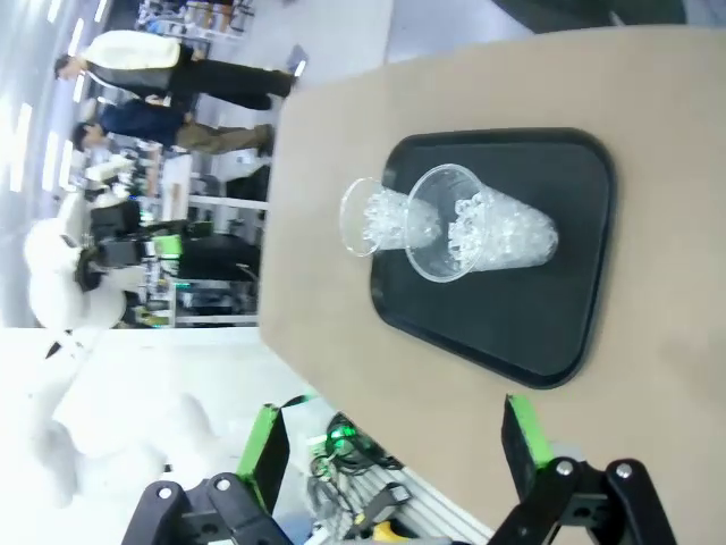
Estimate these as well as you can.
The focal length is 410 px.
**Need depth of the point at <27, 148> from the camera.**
359.9cm

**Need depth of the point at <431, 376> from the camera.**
52.3cm

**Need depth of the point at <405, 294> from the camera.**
56.3cm

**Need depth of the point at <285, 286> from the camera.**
86.2cm

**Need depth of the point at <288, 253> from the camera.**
85.0cm

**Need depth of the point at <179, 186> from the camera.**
254.2cm

